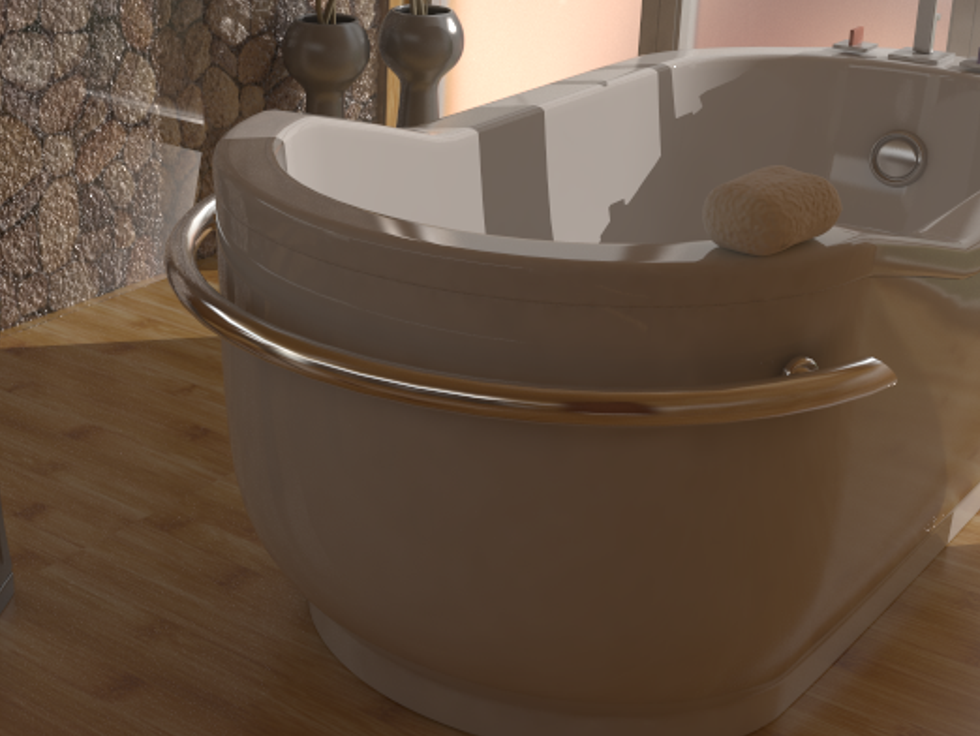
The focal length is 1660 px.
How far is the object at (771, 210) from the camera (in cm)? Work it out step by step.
Opposite edges: (709, 237), (833, 185)
True size ≈ 14.3 cm
Size in pixels = √((833 - 709)² + (237 - 185)²) = 134 px
Depth = focal length · true size / size in pixels = 1660 · 14.3 / 134 = 177.1 cm
